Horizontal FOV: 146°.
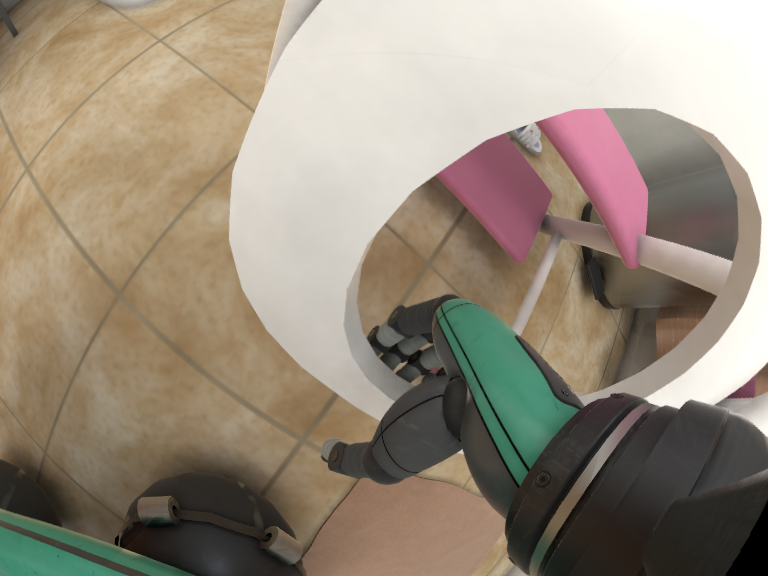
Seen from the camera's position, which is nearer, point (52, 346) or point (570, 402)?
point (570, 402)

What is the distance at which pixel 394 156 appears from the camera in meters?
0.09

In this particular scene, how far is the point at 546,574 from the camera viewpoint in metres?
0.04

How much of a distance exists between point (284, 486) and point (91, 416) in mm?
289

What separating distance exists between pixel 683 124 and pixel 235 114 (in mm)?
939

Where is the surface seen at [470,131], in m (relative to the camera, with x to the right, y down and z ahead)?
(0.024, -0.043, 0.073)

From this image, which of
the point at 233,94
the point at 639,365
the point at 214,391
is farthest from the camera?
the point at 639,365

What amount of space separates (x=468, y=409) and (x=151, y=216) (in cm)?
40.4

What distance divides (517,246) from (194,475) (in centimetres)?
50.1

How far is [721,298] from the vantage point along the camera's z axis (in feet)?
0.26

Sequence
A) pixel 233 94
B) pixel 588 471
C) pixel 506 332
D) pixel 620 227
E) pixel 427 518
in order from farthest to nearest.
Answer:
pixel 427 518, pixel 233 94, pixel 620 227, pixel 506 332, pixel 588 471

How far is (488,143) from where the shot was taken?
398mm

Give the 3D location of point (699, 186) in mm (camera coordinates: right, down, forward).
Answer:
(619, -199, 330)

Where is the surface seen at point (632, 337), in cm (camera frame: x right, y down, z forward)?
(77.3, 15.4, 70.4)

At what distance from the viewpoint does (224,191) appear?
1.097 ft

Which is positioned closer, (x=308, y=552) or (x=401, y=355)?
(x=401, y=355)

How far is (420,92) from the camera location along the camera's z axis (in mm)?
70

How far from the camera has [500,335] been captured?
103 mm

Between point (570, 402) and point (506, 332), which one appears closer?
point (570, 402)

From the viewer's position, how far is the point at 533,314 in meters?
0.53

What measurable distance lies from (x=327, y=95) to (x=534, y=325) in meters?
0.56

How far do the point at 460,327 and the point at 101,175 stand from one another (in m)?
0.47

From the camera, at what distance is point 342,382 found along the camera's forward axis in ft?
0.61
